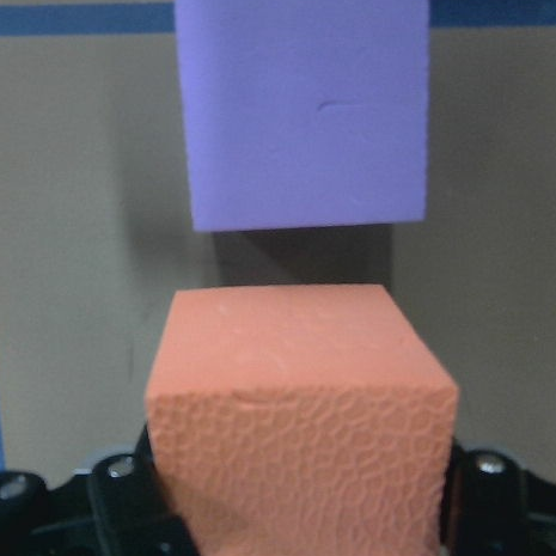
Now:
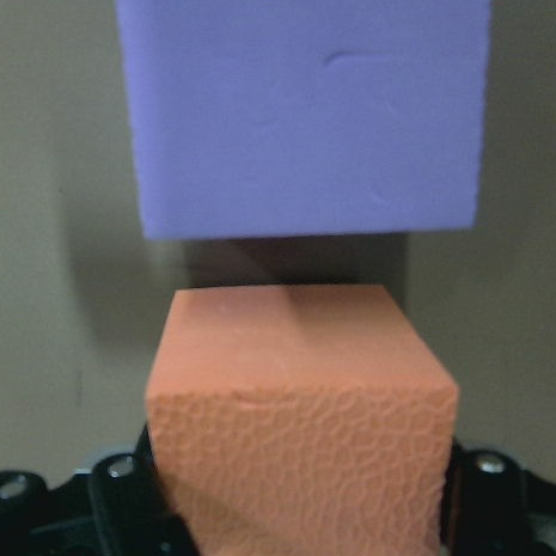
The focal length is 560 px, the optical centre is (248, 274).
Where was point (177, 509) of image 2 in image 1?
on the gripper
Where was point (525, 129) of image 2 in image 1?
[484, 152]
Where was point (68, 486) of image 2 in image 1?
on the gripper
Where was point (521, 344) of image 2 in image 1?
[490, 326]
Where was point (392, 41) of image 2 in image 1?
[362, 94]
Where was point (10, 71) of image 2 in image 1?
[84, 114]
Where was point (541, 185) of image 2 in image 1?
[499, 196]
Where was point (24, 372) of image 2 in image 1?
[88, 350]
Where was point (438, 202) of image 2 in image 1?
[398, 203]
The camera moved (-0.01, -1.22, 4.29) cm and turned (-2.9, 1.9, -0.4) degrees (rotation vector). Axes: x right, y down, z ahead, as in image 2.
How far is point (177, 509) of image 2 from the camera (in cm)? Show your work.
In image 1: it moves with the camera, so can't triangulate
Estimated depth ≈ 8.7 cm
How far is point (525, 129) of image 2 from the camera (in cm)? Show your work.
In image 1: (484, 152)
Lens distortion: small
With the camera's turn undone = (484, 152) rotated by (2.9, -1.9, 0.4) degrees = (466, 125)
Shift in x = 466 − 525 = -59 px
Pixels from centre = 466 − 248 = 218 px
Depth = (focal length × move right − pixels from centre × move ahead) ÷ shift = (560 × (-0.01) − 218 × 4.29) ÷ (-59) = (-5.6 − 935.22) ÷ (-59) = -940.82 ÷ (-59) = 15.9 cm
